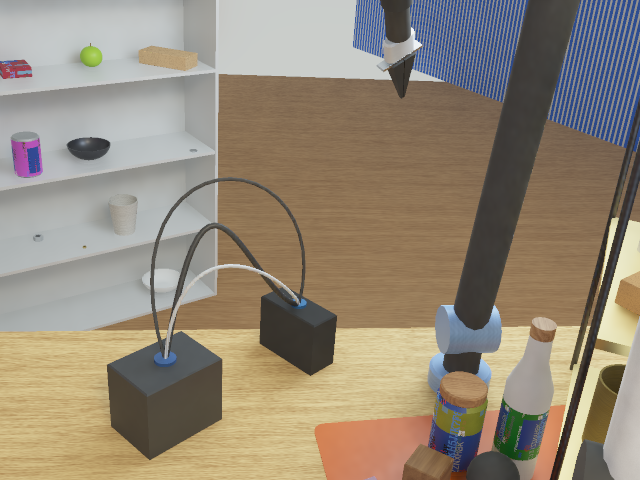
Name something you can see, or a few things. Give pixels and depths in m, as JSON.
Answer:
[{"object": "jar", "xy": [459, 418], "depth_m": 0.982}]

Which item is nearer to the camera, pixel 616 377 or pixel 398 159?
pixel 616 377

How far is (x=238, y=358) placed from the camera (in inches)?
48.33

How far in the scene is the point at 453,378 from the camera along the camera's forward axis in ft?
3.308

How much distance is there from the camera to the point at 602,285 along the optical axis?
808 millimetres

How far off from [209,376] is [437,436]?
1.027 ft

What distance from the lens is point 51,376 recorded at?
1156 millimetres

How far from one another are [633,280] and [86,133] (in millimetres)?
1839

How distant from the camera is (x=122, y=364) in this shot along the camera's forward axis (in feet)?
3.337

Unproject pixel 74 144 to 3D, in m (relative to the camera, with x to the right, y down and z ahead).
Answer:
(-0.727, -0.283, 2.284)

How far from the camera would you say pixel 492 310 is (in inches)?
44.42

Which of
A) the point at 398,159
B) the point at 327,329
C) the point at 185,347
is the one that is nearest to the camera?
the point at 185,347

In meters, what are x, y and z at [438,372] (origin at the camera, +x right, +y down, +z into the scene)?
(0.180, 0.201, 1.170)

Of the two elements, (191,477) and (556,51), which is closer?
(556,51)

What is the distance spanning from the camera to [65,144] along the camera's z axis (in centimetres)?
231.7

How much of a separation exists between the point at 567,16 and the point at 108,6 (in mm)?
1685

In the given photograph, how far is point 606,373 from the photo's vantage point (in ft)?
3.483

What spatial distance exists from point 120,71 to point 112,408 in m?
1.370
